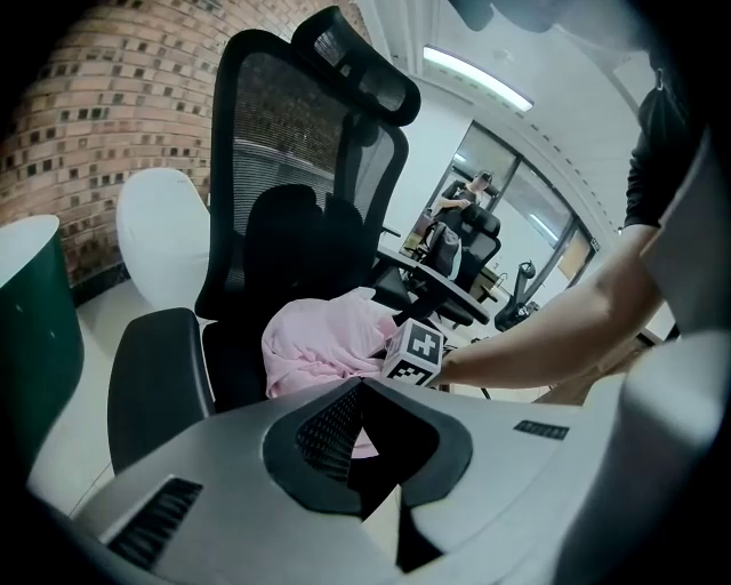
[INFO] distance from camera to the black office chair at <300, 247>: 0.372m
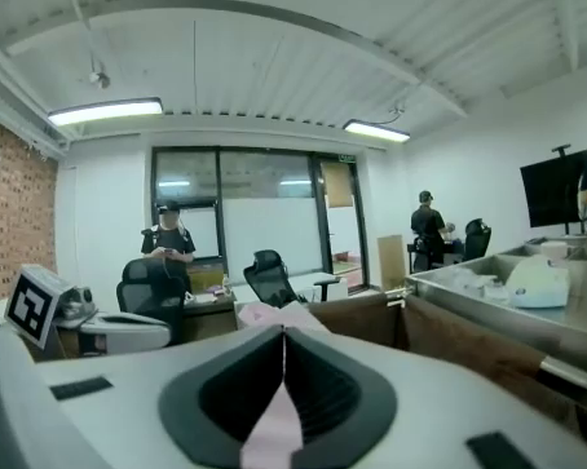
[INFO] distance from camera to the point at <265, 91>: 2.027m
